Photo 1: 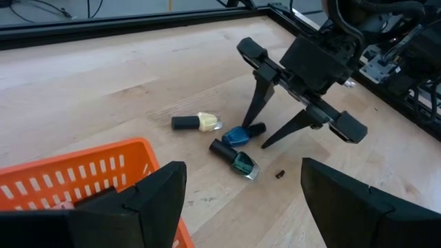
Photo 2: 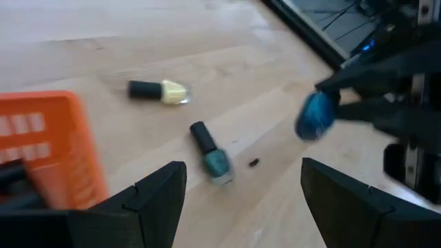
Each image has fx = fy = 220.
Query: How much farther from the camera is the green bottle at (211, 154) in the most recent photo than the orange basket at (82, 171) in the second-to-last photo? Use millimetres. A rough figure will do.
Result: 33 mm
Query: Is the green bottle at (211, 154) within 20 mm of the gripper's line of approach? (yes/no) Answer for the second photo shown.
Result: no
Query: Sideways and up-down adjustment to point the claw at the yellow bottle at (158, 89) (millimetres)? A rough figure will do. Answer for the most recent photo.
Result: 72 mm left, 15 mm up
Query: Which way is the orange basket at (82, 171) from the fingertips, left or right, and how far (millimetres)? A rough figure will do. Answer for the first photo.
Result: 115 mm left
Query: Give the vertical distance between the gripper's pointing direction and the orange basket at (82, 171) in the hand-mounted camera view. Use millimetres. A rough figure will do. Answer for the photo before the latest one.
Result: 33 mm down
